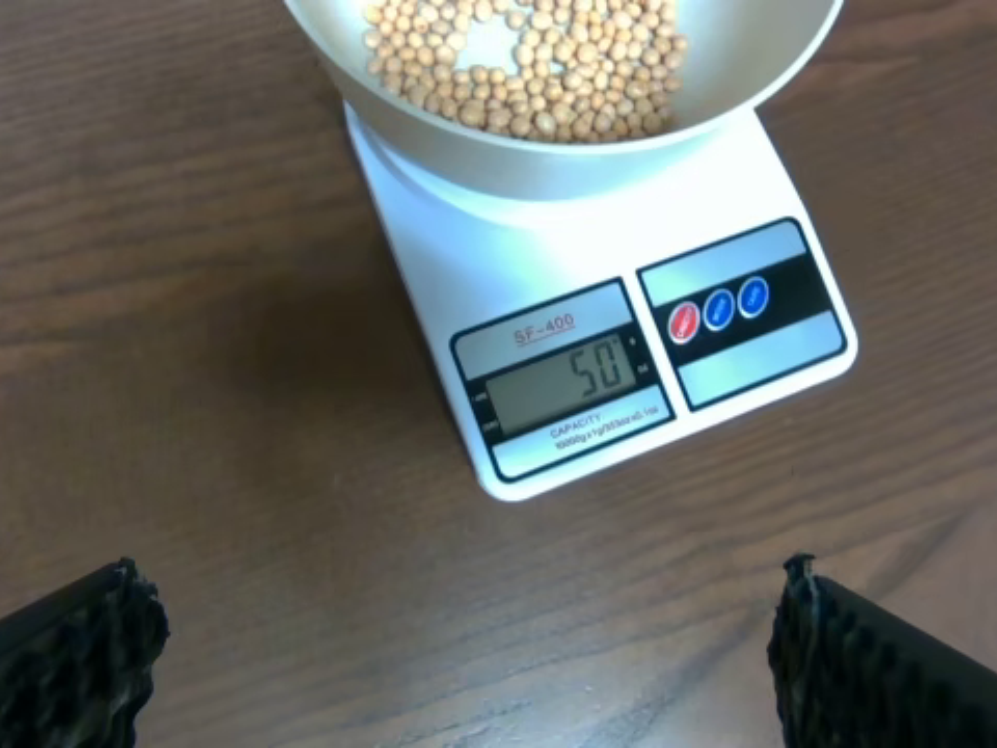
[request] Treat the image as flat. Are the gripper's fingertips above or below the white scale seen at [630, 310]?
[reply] below
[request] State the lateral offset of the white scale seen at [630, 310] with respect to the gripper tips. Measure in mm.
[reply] right: 57 mm
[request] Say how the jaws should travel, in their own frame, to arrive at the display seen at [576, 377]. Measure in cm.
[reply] right: 3.7 cm / down: 3.4 cm / forward: 14.4 cm
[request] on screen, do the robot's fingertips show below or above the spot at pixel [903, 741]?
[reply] above
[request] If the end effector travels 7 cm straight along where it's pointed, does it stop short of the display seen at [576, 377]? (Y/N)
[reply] Y
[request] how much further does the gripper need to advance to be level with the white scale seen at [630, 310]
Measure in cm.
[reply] 15.9 cm
